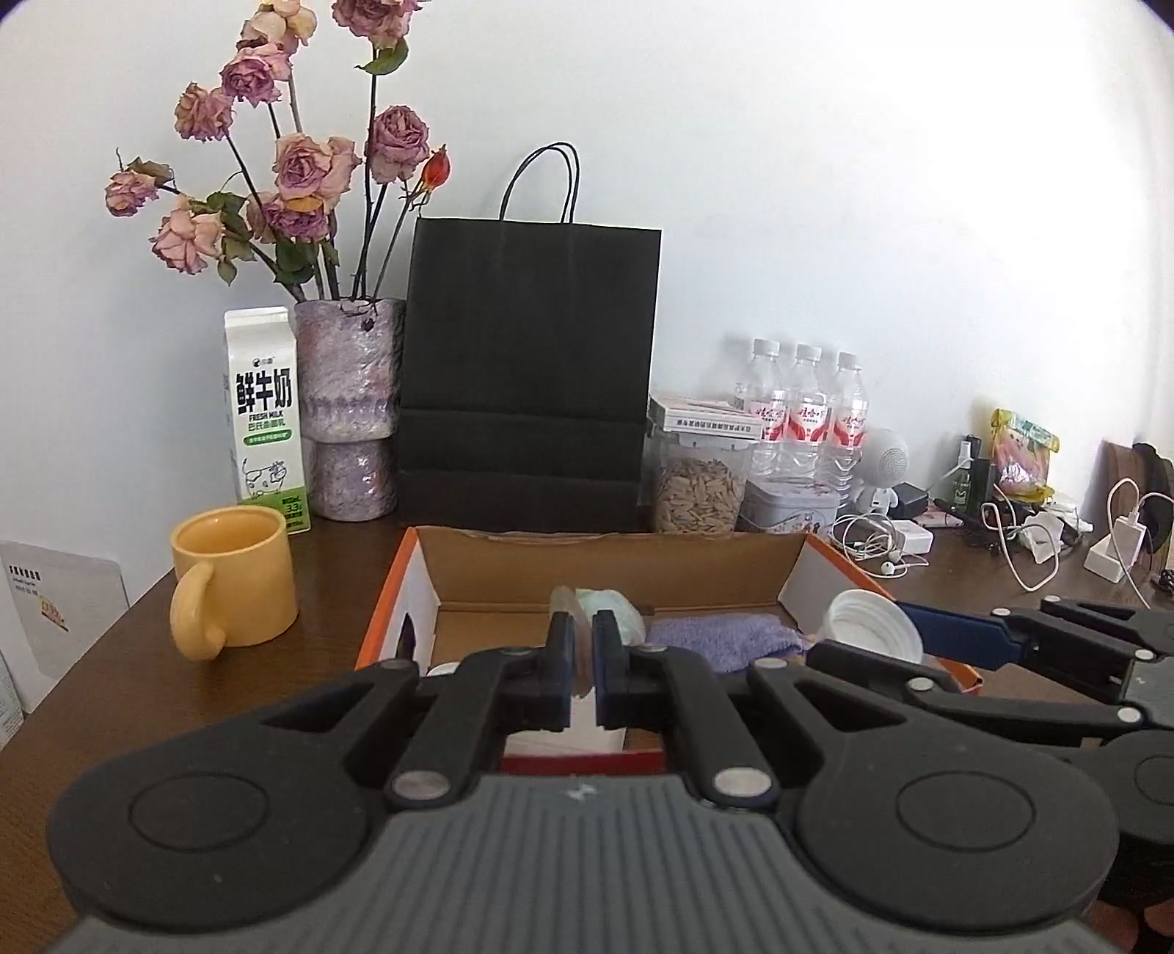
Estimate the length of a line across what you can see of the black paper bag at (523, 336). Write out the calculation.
Physical span: about 24.4 cm
Endpoints: (406, 327), (651, 346)
Span in pixels = sqrt((651 - 406)^2 + (346 - 327)^2) = 246 px
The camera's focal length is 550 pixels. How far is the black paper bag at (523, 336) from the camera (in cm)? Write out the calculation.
Depth = focal length * physical span / span in pixels = 550 * 24.4 / 246 = 54.6 cm
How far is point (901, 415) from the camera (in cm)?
70.2
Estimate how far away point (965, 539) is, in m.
0.647
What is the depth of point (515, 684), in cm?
9.3
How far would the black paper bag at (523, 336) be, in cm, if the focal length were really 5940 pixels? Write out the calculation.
Depth = focal length * physical span / span in pixels = 5940 * 24.4 / 246 = 589.2 cm
